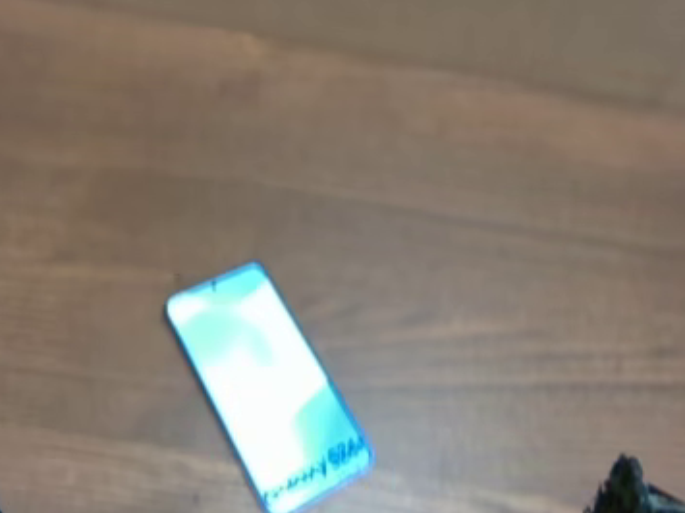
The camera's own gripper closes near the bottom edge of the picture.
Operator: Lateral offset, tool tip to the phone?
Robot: left: 16 millimetres
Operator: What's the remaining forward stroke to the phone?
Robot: around 251 millimetres
